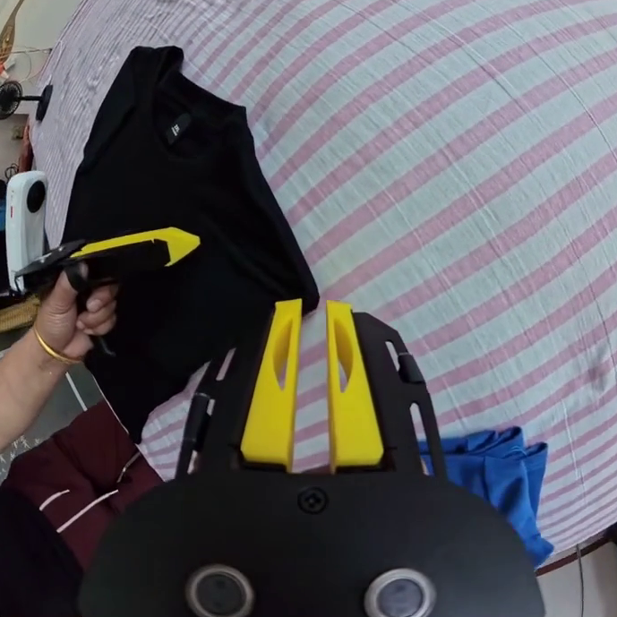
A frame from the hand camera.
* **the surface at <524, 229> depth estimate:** 158 mm
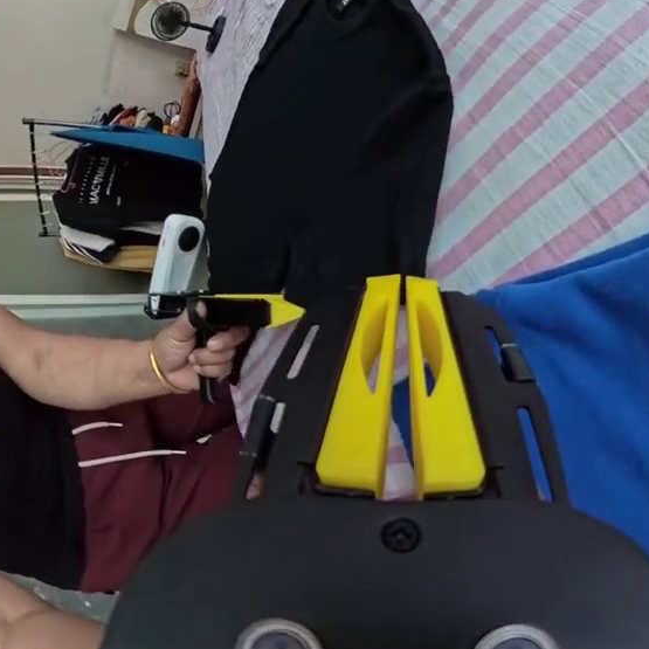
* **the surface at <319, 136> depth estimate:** 398 mm
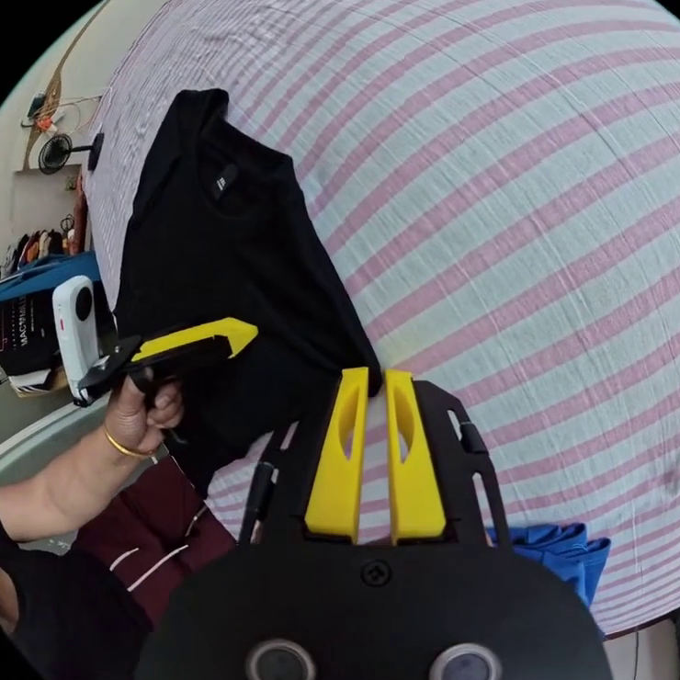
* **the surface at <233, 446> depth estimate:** 399 mm
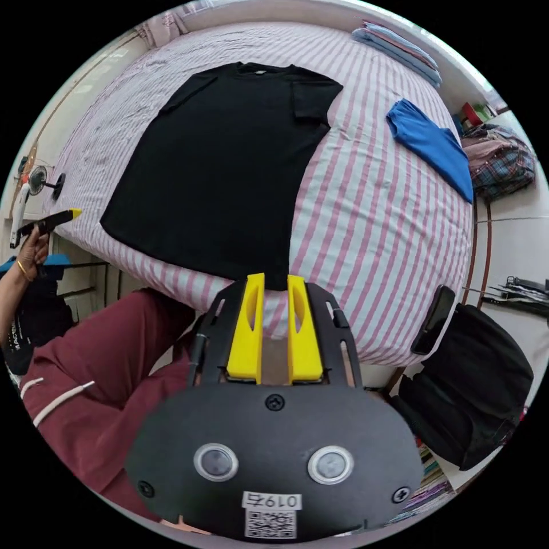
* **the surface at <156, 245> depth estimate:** 329 mm
